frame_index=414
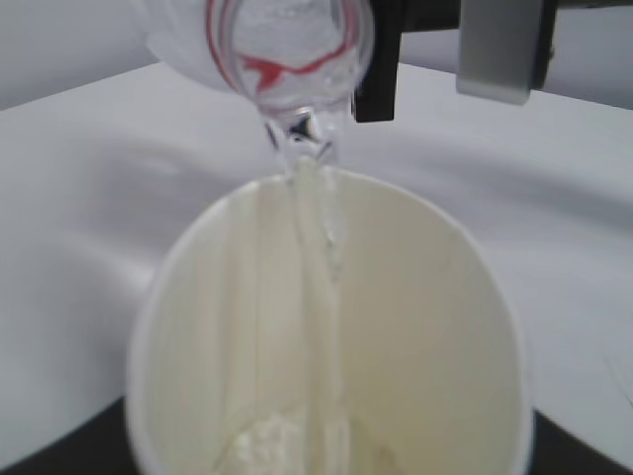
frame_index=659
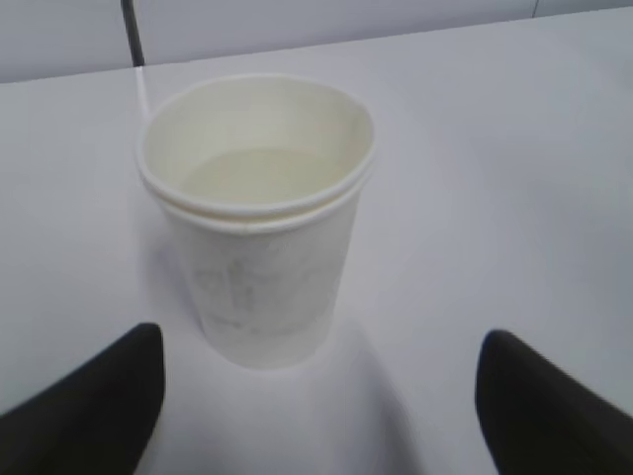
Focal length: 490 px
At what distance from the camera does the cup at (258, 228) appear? 0.112 meters
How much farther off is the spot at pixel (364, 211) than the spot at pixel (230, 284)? 0.105 meters
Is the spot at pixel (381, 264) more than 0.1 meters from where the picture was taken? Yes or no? yes
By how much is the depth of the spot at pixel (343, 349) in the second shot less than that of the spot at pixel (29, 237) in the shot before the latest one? 0.083 meters
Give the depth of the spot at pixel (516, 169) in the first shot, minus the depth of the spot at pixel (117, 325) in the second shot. 0.199 meters
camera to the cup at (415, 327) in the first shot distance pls 0.117 meters
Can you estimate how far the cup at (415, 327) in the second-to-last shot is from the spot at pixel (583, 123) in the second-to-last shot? 0.455 meters
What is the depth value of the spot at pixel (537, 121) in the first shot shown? 0.478 meters
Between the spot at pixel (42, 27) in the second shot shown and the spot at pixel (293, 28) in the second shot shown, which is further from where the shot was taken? the spot at pixel (293, 28) in the second shot shown
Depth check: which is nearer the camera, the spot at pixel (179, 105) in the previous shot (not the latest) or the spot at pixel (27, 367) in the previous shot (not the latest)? the spot at pixel (27, 367) in the previous shot (not the latest)
